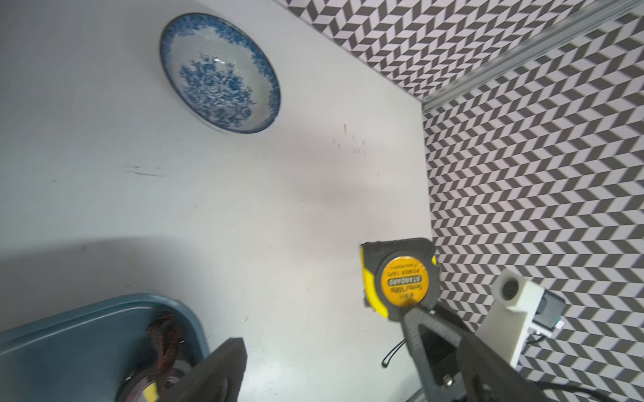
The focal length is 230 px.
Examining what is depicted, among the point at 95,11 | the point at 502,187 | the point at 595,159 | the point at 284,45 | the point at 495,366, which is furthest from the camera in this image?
the point at 502,187

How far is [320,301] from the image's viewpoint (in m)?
0.386

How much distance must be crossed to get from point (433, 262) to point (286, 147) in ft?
0.913

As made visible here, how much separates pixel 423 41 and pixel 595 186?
0.470m

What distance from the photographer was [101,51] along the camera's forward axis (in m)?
0.235

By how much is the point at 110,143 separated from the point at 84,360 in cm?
19.2

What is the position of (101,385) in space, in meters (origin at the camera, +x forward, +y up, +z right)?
(0.207, -0.151, -0.217)

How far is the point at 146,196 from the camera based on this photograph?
0.245 meters

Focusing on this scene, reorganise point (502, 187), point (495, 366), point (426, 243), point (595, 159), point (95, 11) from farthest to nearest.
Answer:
point (502, 187), point (595, 159), point (95, 11), point (426, 243), point (495, 366)

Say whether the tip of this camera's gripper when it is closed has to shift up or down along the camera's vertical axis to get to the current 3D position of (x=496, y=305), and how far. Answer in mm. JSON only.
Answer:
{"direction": "down", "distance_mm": 37}

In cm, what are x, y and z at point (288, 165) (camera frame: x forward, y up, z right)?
(37.4, 7.0, -7.7)

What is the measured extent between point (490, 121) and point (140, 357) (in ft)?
2.633

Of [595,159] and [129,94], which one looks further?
[595,159]

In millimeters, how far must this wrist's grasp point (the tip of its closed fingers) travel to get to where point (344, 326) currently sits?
354

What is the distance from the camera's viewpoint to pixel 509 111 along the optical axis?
572mm

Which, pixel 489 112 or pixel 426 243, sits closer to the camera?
pixel 426 243

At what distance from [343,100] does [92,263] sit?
46.1 cm

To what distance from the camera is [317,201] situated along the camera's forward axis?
40.6 cm

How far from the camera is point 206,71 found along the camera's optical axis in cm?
28.9

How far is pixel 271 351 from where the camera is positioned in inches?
12.55

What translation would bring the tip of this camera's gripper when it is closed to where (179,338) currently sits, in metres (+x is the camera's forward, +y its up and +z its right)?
(0.122, -0.065, -0.152)

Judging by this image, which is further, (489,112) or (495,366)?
(489,112)

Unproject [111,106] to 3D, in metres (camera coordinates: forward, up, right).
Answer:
(0.235, 0.103, -0.234)

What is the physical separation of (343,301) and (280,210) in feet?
0.654

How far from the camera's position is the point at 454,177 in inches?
26.47

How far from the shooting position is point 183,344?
0.719ft

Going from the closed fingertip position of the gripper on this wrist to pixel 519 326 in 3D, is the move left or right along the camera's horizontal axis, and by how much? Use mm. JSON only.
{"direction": "right", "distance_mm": 163}
